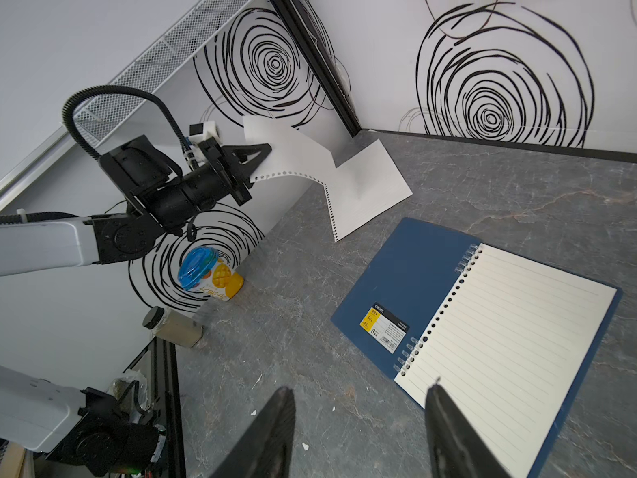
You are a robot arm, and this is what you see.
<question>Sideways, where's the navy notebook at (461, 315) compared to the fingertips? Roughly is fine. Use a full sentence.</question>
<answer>The arm's lateral step to align the jaws with the navy notebook at (461, 315) is 12 cm to the right.</answer>
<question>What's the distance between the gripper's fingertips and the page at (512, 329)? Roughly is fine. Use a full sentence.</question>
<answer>Measured at the fingertips, my distance to the page at (512, 329) is 27 cm.</answer>
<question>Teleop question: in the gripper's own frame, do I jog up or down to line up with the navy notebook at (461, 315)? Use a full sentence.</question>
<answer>To aim directly at the navy notebook at (461, 315), the end effector must shift, in its own frame, down.</answer>
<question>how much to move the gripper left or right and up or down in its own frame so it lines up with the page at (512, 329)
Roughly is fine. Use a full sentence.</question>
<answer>The alignment correction needed for the page at (512, 329) in the gripper's frame is 17 cm to the right and 13 cm down.</answer>
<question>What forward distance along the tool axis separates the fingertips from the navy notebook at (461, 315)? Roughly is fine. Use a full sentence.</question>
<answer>Along where the gripper points, the separation between its tips and the navy notebook at (461, 315) is 20 cm.</answer>
